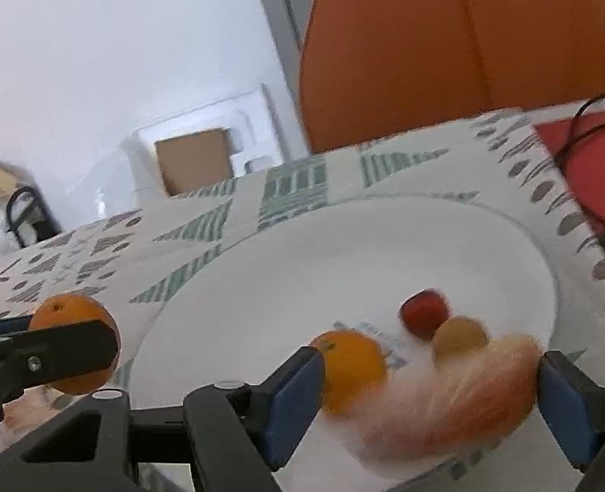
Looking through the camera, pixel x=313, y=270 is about 12.8 inches away.
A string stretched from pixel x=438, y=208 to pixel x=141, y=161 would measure 61.3 inches.
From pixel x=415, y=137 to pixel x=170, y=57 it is 54.0 inches.
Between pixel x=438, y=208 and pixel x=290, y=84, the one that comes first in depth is pixel x=438, y=208.
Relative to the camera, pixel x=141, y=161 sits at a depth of 67.9 inches.
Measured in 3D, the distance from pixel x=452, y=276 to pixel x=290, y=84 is 58.3 inches.
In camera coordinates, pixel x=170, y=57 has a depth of 65.3 inches.
